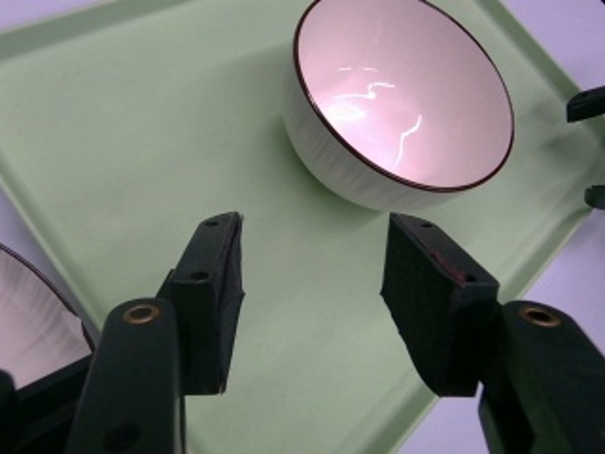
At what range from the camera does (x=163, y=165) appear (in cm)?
20.4

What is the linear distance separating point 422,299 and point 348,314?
13.2 centimetres

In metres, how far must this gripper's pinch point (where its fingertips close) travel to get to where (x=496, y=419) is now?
0.059

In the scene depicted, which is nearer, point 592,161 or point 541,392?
point 541,392

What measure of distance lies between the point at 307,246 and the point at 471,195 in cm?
12.6

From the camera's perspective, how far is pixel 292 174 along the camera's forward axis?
230 millimetres

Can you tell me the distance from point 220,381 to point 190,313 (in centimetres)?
1.6

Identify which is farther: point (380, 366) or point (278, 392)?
point (380, 366)

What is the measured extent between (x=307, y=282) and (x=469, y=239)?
114mm

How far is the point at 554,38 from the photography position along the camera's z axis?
1.232 ft

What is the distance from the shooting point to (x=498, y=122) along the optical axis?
0.214 metres

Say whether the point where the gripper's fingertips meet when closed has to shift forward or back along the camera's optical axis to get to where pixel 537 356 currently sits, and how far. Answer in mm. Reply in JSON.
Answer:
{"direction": "back", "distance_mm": 52}

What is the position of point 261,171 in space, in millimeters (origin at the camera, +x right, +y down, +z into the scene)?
(-23, -31, 224)

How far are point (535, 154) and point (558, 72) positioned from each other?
3.18 inches

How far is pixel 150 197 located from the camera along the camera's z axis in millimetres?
196

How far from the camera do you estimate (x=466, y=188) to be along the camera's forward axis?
7.22 inches

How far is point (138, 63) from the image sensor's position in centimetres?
21.9

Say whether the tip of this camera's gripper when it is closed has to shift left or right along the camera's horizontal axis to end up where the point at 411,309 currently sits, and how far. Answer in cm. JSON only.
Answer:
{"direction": "right", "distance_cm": 2.2}

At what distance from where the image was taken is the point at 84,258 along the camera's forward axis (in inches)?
6.92

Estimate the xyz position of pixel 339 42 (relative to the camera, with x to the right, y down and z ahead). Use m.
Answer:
(0.020, -0.100, 0.224)

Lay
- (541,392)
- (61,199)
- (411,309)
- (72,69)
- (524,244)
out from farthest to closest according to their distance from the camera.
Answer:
(524,244)
(72,69)
(61,199)
(411,309)
(541,392)

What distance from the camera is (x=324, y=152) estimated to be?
177mm

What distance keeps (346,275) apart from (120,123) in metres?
0.141

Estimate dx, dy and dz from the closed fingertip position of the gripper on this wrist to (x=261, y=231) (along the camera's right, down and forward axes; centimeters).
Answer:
(-2.3, -0.5, 9.8)

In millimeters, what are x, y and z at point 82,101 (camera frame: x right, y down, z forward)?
(-111, -64, 199)

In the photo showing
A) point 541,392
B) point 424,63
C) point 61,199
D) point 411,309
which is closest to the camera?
point 541,392

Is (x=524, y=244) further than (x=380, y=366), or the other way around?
(x=524, y=244)
